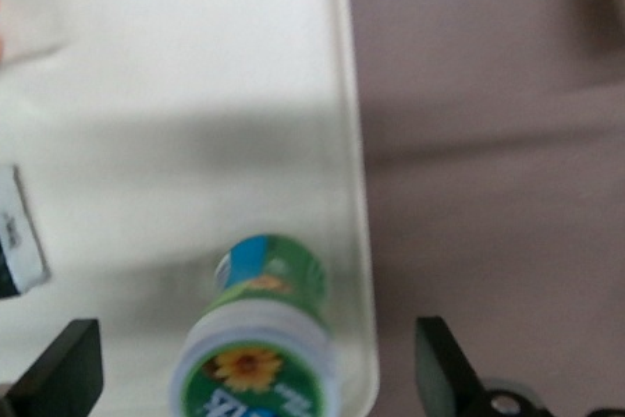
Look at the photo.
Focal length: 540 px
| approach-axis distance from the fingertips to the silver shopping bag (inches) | not in frame |
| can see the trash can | no |
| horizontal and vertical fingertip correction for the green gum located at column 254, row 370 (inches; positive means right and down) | -0.1, +0.8 |
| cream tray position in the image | column 195, row 13 |
